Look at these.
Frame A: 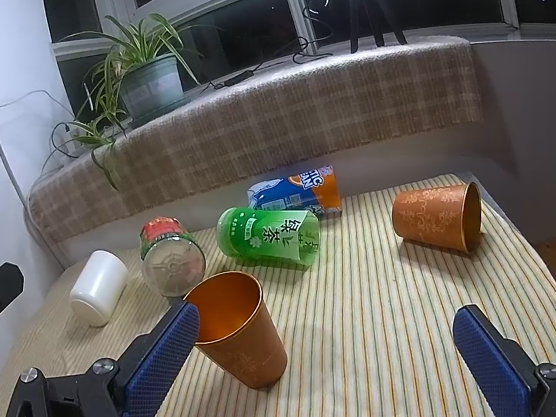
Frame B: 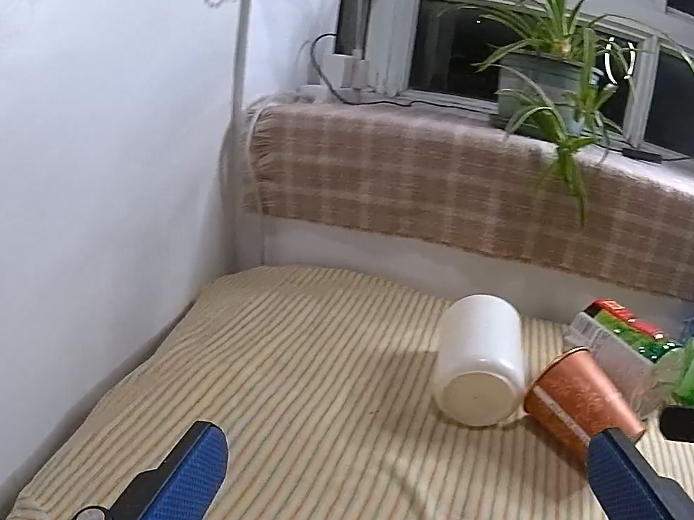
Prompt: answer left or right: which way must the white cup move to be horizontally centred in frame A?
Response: right

